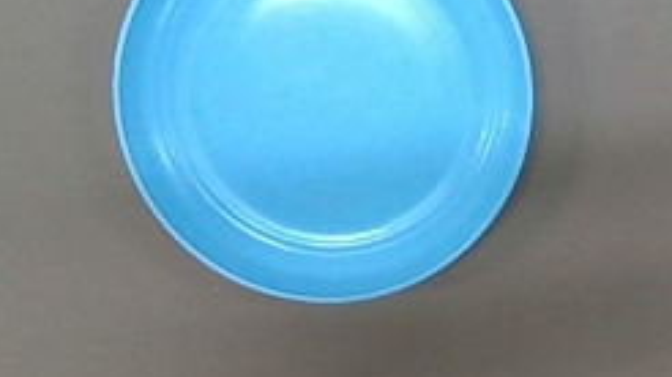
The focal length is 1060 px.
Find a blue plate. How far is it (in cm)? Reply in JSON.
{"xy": [326, 91], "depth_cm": 51.2}
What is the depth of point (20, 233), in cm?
53.8
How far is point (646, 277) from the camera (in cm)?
52.5
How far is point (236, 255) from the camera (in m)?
0.516
